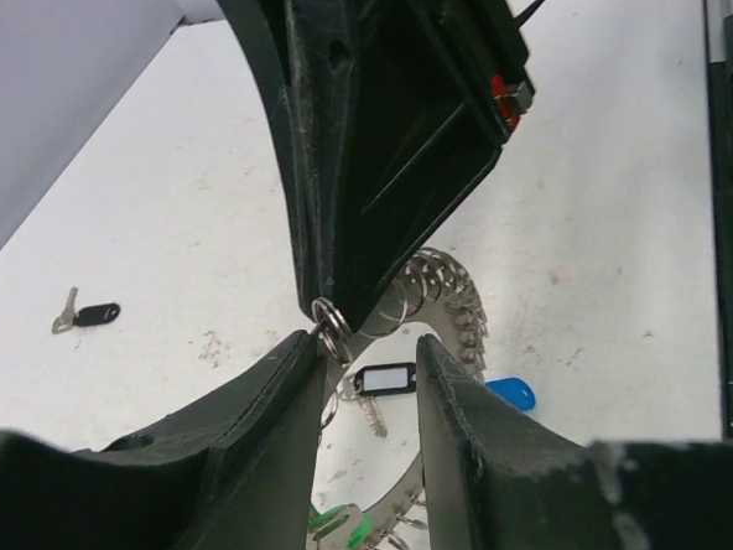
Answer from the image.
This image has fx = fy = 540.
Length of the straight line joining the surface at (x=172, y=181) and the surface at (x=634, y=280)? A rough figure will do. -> about 47 cm
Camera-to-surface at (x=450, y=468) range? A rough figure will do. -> about 7 cm
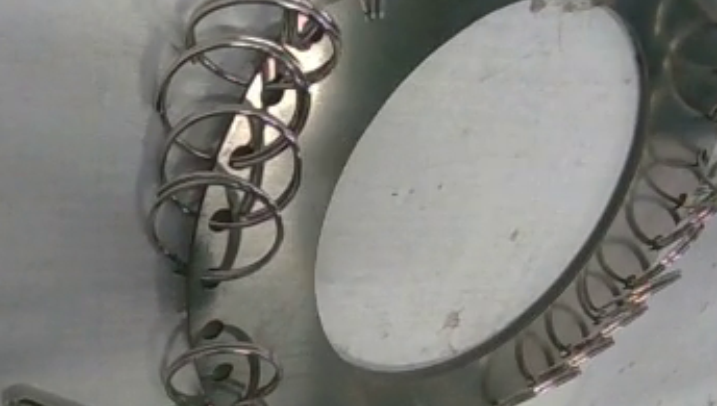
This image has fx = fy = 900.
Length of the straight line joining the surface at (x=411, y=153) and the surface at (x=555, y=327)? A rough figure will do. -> about 8 cm
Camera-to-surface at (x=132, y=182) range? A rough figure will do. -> about 14 cm
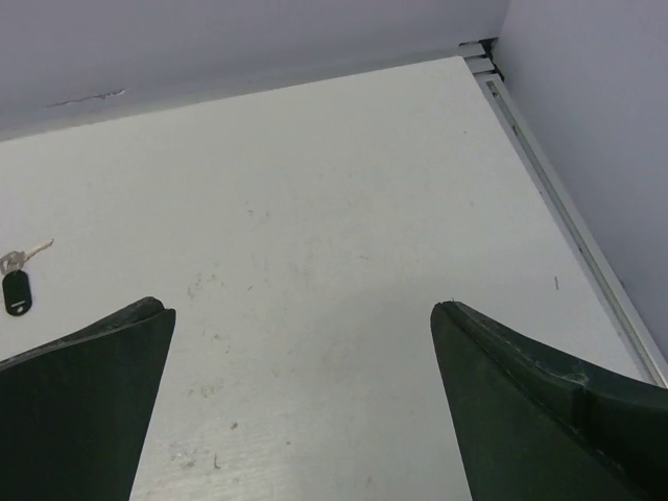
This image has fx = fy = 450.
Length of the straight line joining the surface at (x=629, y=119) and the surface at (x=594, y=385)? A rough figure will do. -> about 39 cm
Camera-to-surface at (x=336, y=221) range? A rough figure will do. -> about 43 cm
